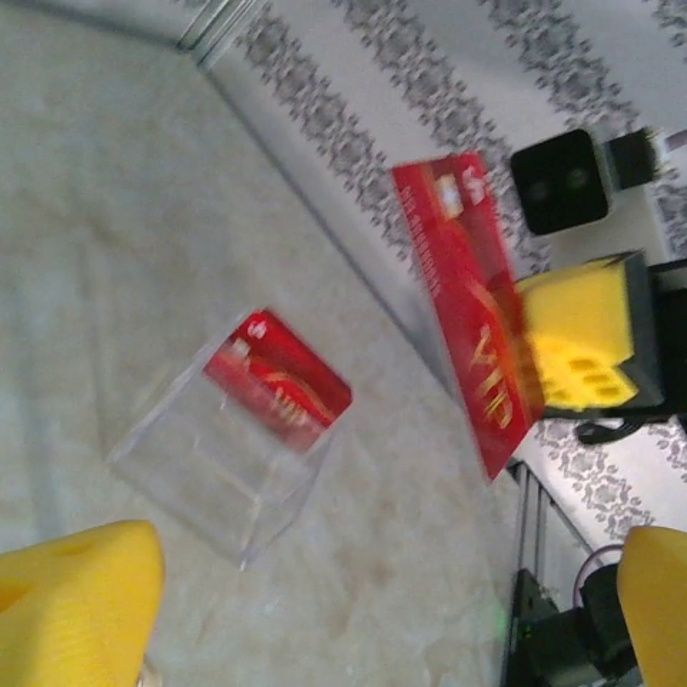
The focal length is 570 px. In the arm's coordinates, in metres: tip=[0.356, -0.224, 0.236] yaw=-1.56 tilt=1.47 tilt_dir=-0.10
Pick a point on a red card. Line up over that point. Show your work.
Red card: at (447, 201)
Going straight down, the gripper lands: left of the image
Offset right in the image ≈ -0.010 m (as if seen from straight overhead; perspective puts the point's pixel right of the landing spot)
Offset up in the image ≈ 0.090 m
Image right, in the arm's axes = (cos(yaw), sin(yaw)) = (cos(-1.56), sin(-1.56)) = (0.011, -1.000)
Image up, in the arm's axes = (-sin(yaw), cos(yaw)) = (1.000, 0.011)
Move = offset right * image right + offset up * image up = -0.010 * (0.011, -1.000) + 0.090 * (1.000, 0.011) = (0.090, 0.011) m
Goal = tip + move = (0.356, -0.224) + (0.090, 0.011) = (0.446, -0.213) m
Length of the move = sqrt(0.090^2 + 0.011^2) = 0.091 m
Lined up to begin with (within 0.02 m)? 0.091 >= 0.02, so no
